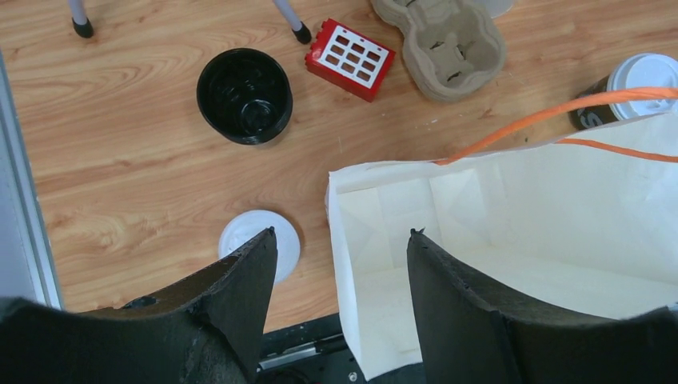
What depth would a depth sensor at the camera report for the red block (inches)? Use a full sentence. The camera is separated from the red block by 17.1 inches.
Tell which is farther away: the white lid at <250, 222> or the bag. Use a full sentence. Between the white lid at <250, 222> and the bag, the more distant from the lens is the white lid.
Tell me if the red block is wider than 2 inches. yes
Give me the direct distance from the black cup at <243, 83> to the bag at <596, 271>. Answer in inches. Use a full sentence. As the crow flies, the black cup at <243, 83> to the bag at <596, 271> is 15.1 inches.
